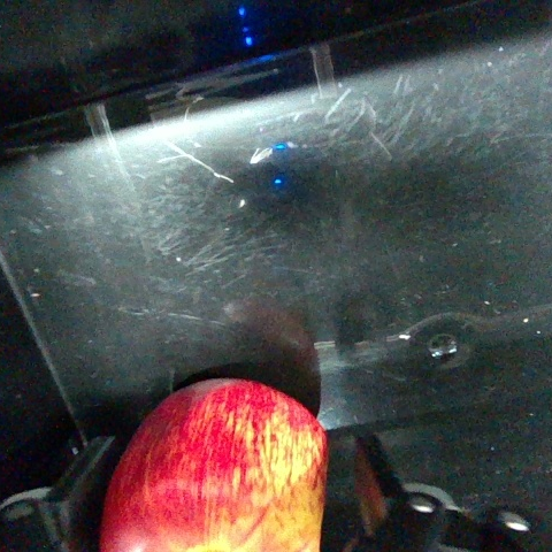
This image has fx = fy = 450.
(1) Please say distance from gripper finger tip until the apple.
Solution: My estimate: 1.7 inches.
